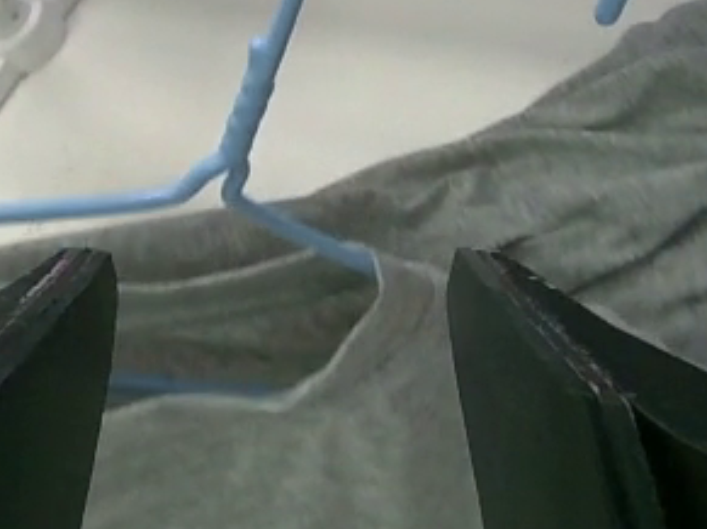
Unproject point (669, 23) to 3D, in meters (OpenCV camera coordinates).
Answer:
(0.148, -0.114, 0.449)

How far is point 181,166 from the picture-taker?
1.839ft

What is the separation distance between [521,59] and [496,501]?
1.348 ft

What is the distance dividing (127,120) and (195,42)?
0.221 ft

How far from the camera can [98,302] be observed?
0.467 ft

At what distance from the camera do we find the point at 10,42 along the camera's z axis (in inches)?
24.92

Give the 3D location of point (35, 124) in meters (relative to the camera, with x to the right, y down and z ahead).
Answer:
(-0.215, -0.094, 0.627)

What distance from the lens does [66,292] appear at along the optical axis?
12.3 cm

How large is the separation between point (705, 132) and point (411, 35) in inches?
7.08

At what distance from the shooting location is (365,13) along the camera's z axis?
1.841ft

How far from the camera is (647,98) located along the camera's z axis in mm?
443

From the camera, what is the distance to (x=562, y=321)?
11.0 centimetres

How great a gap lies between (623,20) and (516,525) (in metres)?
0.426

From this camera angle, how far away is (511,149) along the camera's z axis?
463mm

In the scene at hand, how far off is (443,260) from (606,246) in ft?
0.232

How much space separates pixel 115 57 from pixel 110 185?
0.107 metres

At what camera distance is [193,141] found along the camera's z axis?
0.565 meters

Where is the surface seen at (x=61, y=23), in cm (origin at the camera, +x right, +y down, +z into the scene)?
(-20.9, -17.2, 65.8)

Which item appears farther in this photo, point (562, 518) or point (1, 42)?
point (1, 42)
